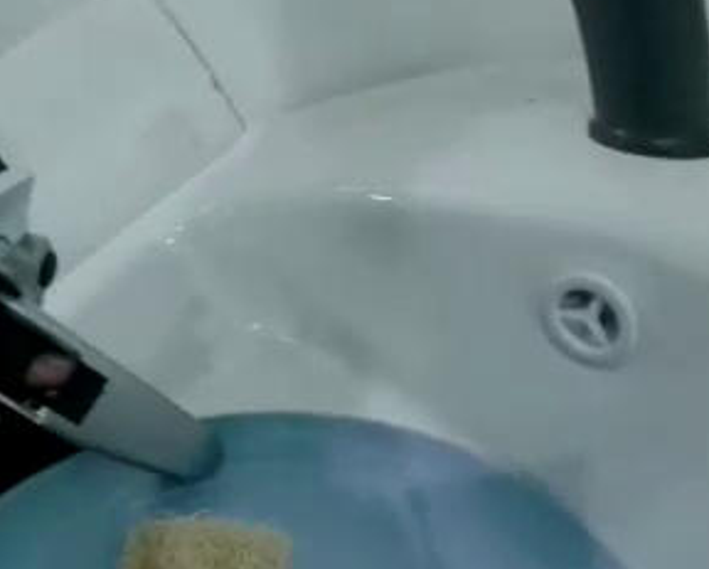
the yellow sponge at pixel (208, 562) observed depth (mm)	87
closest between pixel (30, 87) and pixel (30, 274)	pixel (30, 274)
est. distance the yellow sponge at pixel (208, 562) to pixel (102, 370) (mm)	73
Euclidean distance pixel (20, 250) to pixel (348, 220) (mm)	147
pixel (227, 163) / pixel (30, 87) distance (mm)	232
